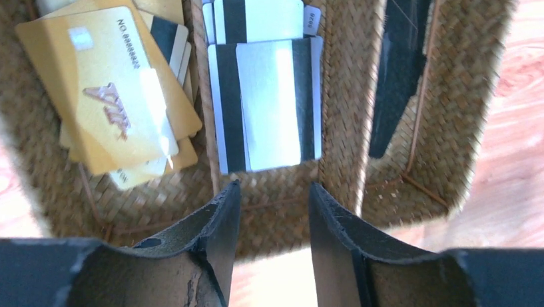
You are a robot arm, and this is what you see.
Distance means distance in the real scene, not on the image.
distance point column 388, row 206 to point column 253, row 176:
0.103 m
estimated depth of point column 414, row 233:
0.292 m
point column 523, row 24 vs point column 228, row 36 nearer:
Point column 228, row 36
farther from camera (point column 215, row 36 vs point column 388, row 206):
Point column 388, row 206
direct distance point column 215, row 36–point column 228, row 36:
0.007 m
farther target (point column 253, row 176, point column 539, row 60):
Point column 539, row 60
